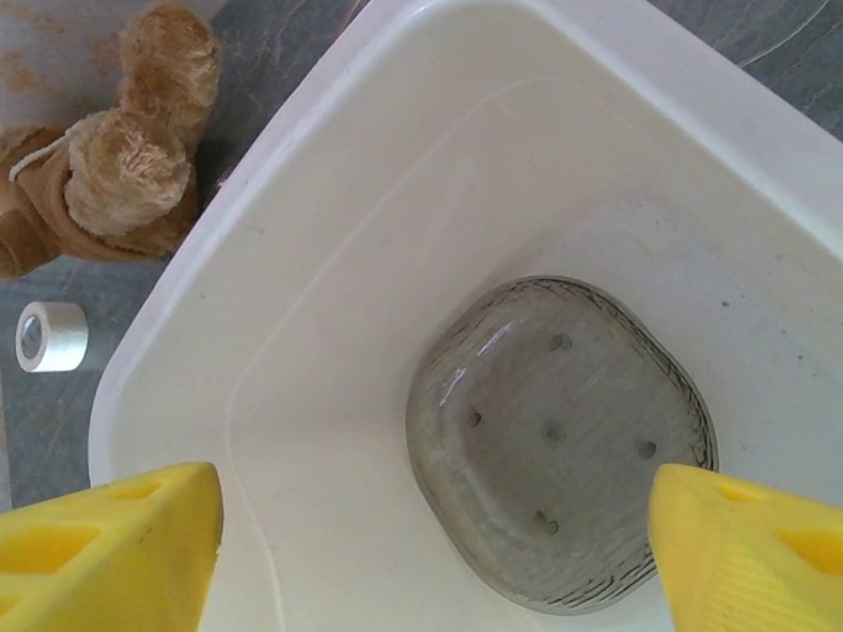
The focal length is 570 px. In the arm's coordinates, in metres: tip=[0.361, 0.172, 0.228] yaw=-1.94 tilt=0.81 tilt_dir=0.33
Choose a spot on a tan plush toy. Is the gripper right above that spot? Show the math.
Tan plush toy: pixel (102, 187)
Where the gripper would land: (679, 404)
Offset right in the picture ≈ -0.297 m
Offset up in the picture ≈ 0.123 m
Picture right, in the arm's axes = (cos(yaw), sin(yaw)) = (cos(-1.94), sin(-1.94)) = (-0.361, -0.933)
Picture up, in the arm's axes = (-sin(yaw), cos(yaw)) = (0.933, -0.361)
Move = offset right · picture right + offset up · picture up = -0.297 · (-0.361, -0.933) + 0.123 · (0.933, -0.361) = (0.222, 0.233) m
Goal = tip + move = (0.361, 0.172) + (0.222, 0.233) = (0.583, 0.405) m
Length of the move = √(0.222² + 0.233²) = 0.322 m
Lined up (within 0.02 m)? 0.322 ≥ 0.02, so no
